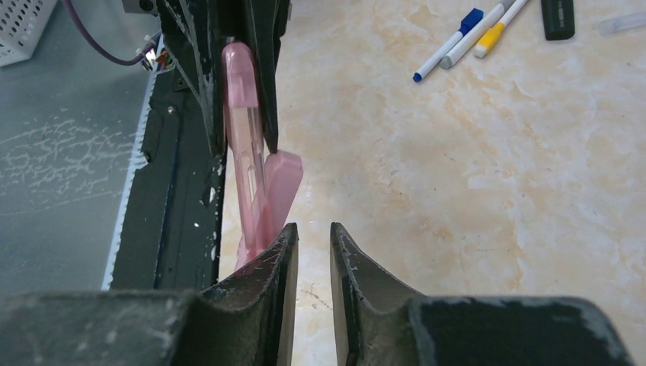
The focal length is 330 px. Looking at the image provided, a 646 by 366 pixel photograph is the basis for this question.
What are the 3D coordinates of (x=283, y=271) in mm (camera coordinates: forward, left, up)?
(96, 12, -25)

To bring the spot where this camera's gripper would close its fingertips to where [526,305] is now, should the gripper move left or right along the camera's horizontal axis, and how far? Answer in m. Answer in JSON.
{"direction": "right", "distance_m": 0.025}

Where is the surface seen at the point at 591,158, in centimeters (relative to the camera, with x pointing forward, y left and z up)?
(26.6, -21.9, 2.2)

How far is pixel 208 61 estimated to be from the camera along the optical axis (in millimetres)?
113

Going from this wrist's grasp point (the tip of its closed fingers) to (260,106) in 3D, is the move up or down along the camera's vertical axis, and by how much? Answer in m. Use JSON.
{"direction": "up", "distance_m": 0.050}

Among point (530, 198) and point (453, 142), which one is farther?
point (453, 142)

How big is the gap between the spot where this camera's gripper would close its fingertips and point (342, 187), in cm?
17.0

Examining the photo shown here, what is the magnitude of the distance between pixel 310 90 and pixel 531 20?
0.243 m

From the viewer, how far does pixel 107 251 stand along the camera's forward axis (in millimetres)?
353

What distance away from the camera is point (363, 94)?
356 millimetres

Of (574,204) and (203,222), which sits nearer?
(574,204)

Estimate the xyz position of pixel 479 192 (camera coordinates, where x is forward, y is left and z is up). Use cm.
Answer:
(27.9, -13.3, -0.6)

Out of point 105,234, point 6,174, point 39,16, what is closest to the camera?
point 105,234

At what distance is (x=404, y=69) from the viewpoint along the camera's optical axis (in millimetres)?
356

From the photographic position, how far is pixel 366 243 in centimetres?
28.7

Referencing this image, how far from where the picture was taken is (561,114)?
0.288 meters

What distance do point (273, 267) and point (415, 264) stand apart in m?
0.201

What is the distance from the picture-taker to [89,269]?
349 millimetres

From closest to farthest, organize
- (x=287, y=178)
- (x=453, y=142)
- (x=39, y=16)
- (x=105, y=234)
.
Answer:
(x=287, y=178) → (x=453, y=142) → (x=105, y=234) → (x=39, y=16)

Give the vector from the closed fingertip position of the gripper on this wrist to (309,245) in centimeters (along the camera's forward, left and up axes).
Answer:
(15.1, 0.8, -3.5)

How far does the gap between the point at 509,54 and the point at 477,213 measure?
17.6cm

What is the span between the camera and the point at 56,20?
613mm

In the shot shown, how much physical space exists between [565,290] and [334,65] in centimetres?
31.1

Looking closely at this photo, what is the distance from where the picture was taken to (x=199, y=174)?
1.204 ft

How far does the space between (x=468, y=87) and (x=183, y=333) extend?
350 mm

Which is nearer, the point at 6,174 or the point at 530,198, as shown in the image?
the point at 530,198

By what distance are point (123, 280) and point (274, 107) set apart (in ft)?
1.000
